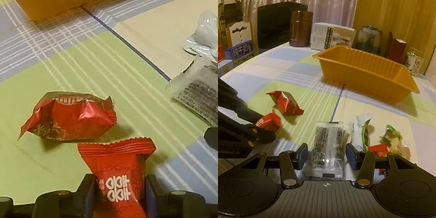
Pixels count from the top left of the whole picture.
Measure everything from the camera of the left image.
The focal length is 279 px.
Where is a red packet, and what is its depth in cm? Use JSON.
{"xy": [119, 190], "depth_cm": 13.7}
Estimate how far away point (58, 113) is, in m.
0.178
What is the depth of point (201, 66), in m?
0.205
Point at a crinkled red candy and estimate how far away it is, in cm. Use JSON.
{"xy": [70, 116], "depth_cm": 17.8}
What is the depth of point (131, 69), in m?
0.238
